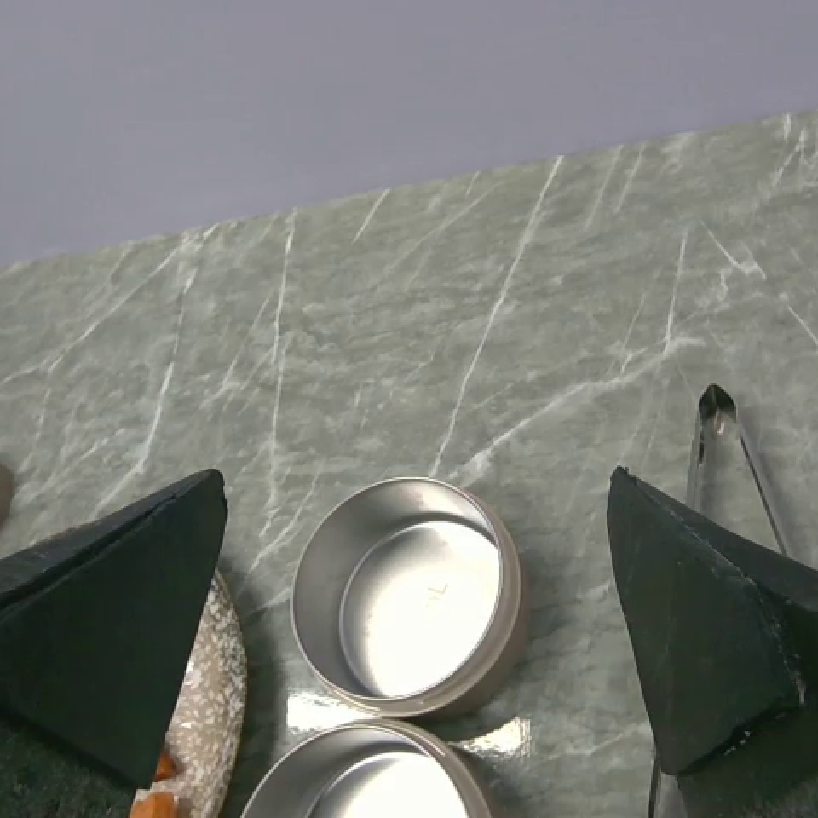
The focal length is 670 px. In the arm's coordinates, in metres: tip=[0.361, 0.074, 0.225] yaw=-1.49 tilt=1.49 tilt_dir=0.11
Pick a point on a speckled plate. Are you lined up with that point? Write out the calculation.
Speckled plate: at (205, 731)
Spot straight below the gripper: (582, 692)
Gap right in the image ~ -0.200 m
Gap up in the image ~ -0.010 m
Image right, in the arm's axes = (cos(yaw), sin(yaw)) = (cos(-1.49), sin(-1.49)) = (0.081, -0.997)
Image up, in the arm's axes = (-sin(yaw), cos(yaw)) = (0.997, 0.081)
Move = gap right * image right + gap up * image up = -0.200 * (0.081, -0.997) + (-0.010) * (0.997, 0.081) = (-0.026, 0.199) m
Goal = tip + move = (0.361, 0.074) + (-0.026, 0.199) = (0.335, 0.273) m
Length of the move = sqrt((-0.026)**2 + 0.199**2) = 0.201 m
Lined up (within 0.02 m)? 0.201 >= 0.02, so no
